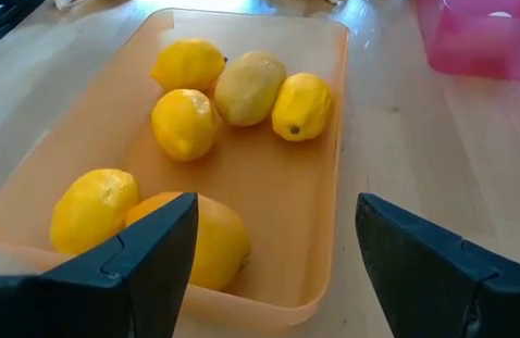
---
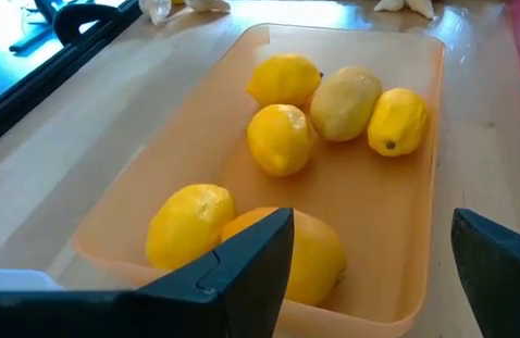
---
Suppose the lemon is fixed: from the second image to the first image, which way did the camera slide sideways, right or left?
right

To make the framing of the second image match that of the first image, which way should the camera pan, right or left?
right

